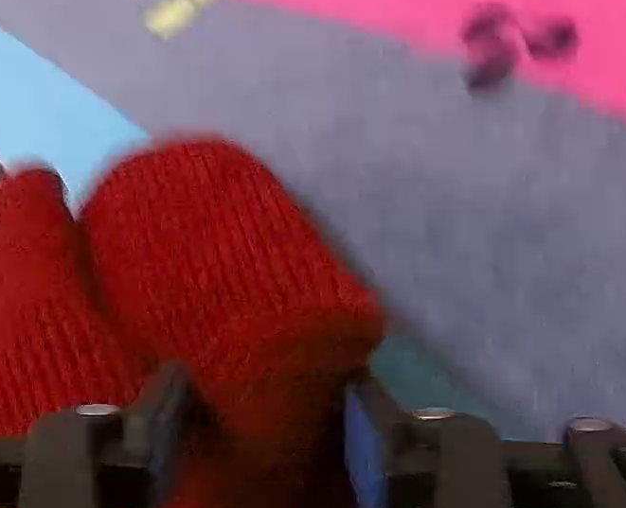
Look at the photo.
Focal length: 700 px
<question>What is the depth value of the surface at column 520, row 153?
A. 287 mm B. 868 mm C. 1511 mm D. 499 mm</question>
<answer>A</answer>
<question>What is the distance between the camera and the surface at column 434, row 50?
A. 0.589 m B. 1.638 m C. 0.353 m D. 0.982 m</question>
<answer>C</answer>
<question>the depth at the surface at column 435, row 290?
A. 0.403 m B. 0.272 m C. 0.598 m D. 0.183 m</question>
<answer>B</answer>
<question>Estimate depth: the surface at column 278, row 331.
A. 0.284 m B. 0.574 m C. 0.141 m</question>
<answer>C</answer>
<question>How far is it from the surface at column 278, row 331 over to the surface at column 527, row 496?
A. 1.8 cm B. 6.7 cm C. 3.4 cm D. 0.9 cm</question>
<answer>B</answer>
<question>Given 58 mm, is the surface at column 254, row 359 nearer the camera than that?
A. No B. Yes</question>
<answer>A</answer>
